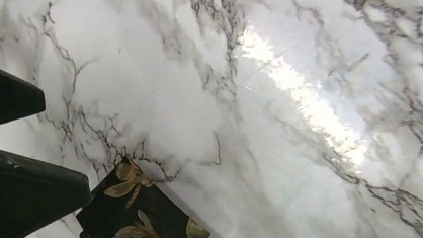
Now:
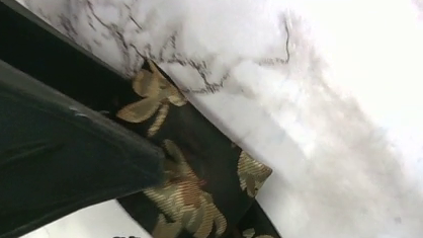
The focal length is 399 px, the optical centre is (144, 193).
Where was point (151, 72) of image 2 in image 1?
[129, 164]
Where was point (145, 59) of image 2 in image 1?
[122, 156]
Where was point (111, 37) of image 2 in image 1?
[98, 139]
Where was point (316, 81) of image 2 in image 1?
[238, 178]
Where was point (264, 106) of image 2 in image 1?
[205, 193]
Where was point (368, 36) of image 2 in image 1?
[269, 151]
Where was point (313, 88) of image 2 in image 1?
[236, 183]
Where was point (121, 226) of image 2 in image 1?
out of view
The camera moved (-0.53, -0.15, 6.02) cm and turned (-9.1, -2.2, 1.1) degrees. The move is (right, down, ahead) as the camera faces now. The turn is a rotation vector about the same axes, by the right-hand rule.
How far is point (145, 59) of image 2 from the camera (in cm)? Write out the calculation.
Match in image 1: (122, 156)
Lens distortion: small
Without the rotation = (122, 156) rotated by (9.1, 2.2, -1.1) degrees = (136, 91)
Disparity in y = 91 - 59 = 32 px
Pixels from centre = 91 - 193 = -102 px
Depth = (focal length × move down - pixels from centre × move ahead) / disparity = (399 × (-0.15) - (-102) × 6.02) / 32 = (-59.85 - (-614.04)) / 32 = 554.19 / 32 = 17.3 cm
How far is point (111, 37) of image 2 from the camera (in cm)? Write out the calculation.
Match in image 1: (98, 139)
Lens distortion: small
Without the rotation = (98, 139) rotated by (9.1, 2.2, -1.1) degrees = (110, 74)
Disparity in y = 74 - 37 = 37 px
Pixels from centre = 74 - 193 = -119 px
Depth = (focal length × move down - pixels from centre × move ahead) / disparity = (399 × (-0.15) - (-119) × 6.02) / 37 = (-59.85 - (-716.38)) / 37 = 656.53 / 37 = 17.7 cm
